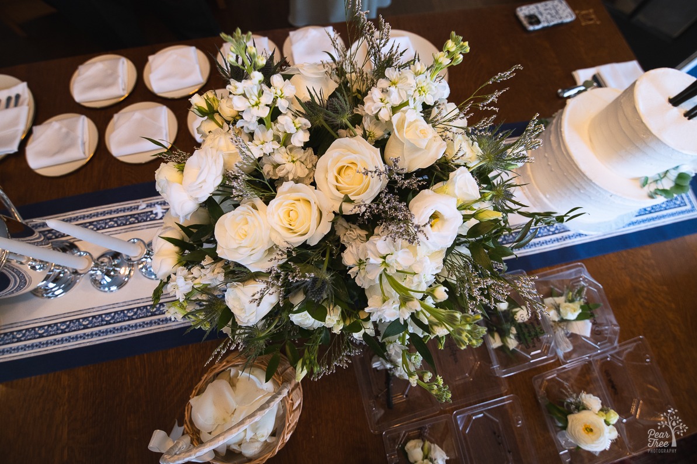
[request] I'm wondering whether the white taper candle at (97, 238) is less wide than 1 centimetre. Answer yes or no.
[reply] No
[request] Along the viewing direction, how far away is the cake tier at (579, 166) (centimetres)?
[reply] Around 83.1 centimetres.
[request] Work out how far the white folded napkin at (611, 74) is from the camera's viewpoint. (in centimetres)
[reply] Roughly 107.0 centimetres from the viewpoint.
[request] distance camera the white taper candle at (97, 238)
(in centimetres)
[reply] Roughly 71.4 centimetres from the viewpoint.
